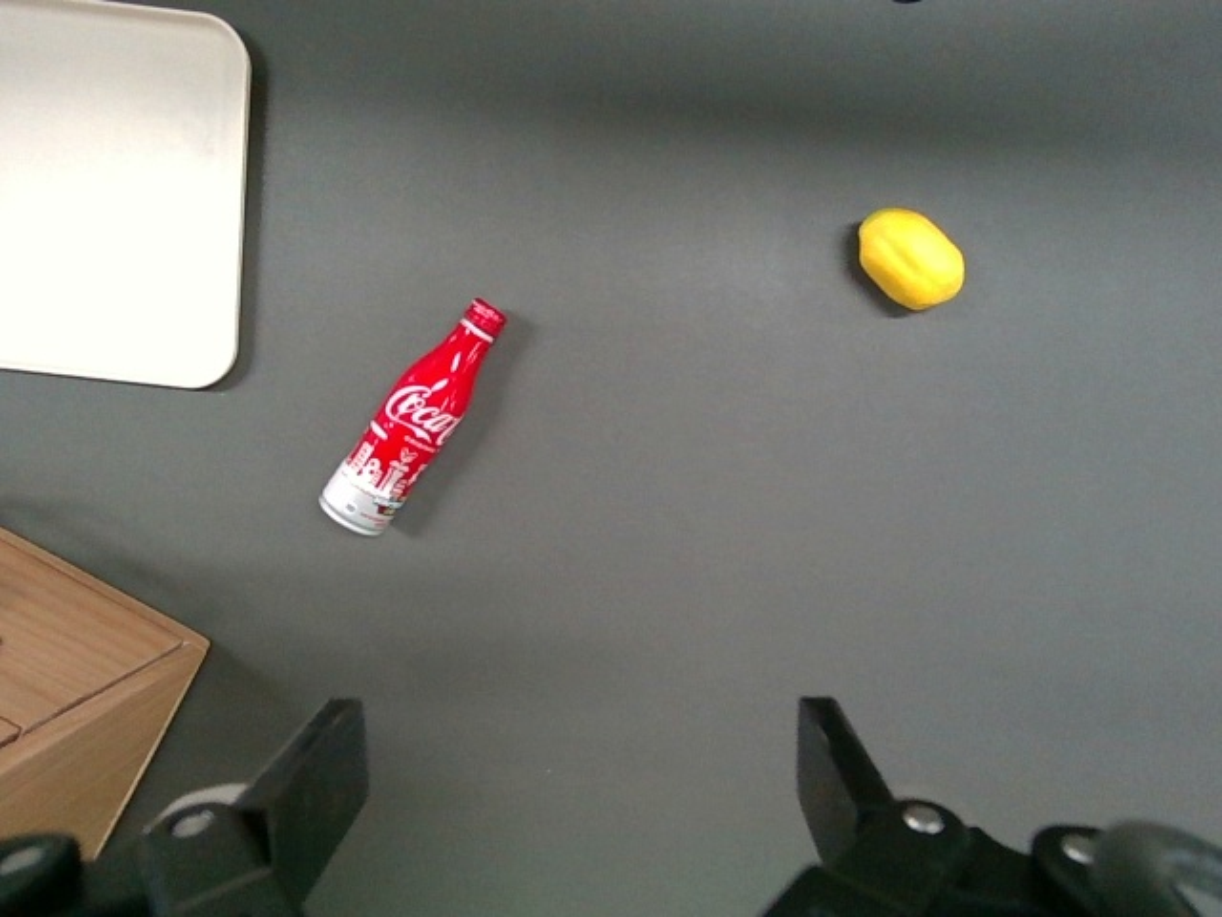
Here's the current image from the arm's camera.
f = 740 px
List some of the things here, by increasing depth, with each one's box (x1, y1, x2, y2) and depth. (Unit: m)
wooden box: [0, 529, 208, 858]; 0.475 m
yellow lemon: [859, 208, 964, 311]; 0.505 m
red Coca-Cola bottle: [319, 300, 506, 537]; 0.508 m
white tray: [0, 0, 250, 388]; 0.536 m

